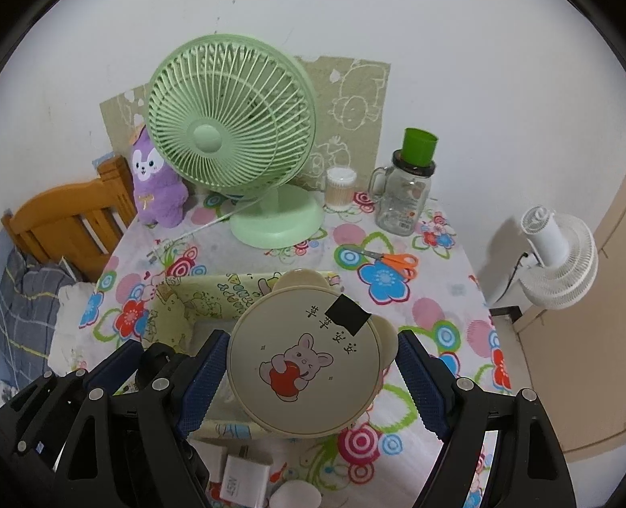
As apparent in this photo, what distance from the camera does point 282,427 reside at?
91 millimetres

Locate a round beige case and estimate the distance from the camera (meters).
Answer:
[305, 361], 0.104 meters

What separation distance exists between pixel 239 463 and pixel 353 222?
413mm

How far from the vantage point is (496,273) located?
76.3cm

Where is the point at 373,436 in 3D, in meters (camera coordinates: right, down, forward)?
(0.068, 0.202, 0.214)

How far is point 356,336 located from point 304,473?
212mm

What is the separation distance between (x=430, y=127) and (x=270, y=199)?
0.348 metres

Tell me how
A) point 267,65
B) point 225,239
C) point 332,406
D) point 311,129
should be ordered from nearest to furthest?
point 332,406 → point 267,65 → point 311,129 → point 225,239

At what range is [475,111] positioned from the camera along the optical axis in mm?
366

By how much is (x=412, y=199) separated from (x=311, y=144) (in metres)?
0.197

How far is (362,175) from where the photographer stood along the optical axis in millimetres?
499

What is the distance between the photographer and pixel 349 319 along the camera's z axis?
0.111 metres

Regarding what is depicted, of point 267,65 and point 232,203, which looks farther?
point 232,203

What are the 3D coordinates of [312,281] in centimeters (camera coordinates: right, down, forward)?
(0.0, 1.4, 12.5)

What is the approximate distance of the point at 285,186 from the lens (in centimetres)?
48.9

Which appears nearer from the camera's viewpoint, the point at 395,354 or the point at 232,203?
the point at 395,354

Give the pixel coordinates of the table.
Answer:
[455,275]

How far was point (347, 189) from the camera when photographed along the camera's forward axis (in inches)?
17.07

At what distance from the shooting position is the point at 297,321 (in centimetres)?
11.1
